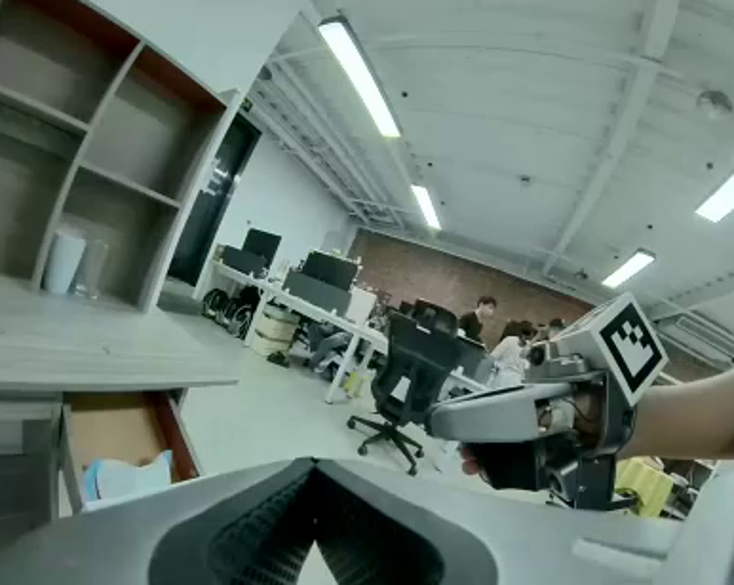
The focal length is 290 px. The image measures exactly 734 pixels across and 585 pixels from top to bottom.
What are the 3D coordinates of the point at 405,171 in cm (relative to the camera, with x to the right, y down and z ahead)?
(51.3, -151.9, 354.3)

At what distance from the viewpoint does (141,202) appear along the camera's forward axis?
1.899 ft

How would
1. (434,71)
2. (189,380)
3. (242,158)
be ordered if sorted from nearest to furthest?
(189,380)
(434,71)
(242,158)

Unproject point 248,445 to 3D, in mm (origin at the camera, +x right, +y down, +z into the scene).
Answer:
(-627, 835, 1329)

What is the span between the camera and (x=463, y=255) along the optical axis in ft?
16.094

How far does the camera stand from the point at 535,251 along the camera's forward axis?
13.945 ft

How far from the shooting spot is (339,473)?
0.090 metres

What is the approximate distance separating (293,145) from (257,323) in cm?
260.9

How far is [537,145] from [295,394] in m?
3.149

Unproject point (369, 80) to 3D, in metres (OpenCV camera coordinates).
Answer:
(0.069, -1.545, 1.871)

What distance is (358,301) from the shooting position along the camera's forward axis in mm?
2685

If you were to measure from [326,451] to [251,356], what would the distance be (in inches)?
59.34

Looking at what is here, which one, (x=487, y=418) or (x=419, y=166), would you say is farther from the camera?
(x=419, y=166)

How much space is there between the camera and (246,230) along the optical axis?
3.898 m

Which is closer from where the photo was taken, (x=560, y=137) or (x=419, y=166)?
(x=560, y=137)

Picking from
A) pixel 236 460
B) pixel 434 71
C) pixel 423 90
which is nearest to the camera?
pixel 236 460

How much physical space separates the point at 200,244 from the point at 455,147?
3359 mm

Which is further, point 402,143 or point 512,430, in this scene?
point 402,143

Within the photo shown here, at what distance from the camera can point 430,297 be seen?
4887mm

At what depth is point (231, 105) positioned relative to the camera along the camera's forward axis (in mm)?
604

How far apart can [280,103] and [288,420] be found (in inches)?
141.95

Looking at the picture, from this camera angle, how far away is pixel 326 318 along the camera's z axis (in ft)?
8.613

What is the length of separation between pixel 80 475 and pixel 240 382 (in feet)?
6.623
